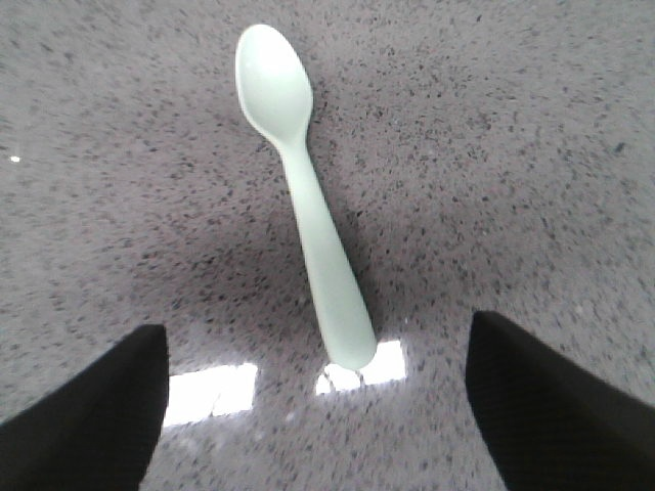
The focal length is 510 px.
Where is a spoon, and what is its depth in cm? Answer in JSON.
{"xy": [273, 89], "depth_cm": 22.9}
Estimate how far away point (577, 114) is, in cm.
24.7
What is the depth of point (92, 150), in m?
0.23
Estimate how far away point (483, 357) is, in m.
0.11
